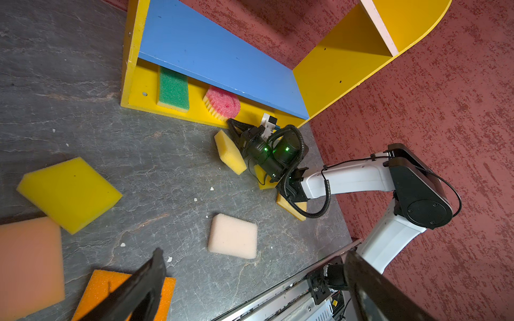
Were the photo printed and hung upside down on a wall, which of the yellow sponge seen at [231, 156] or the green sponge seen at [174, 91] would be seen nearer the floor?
the green sponge
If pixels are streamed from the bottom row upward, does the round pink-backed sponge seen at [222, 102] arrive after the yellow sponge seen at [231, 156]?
yes
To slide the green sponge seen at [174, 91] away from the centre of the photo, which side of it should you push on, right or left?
right
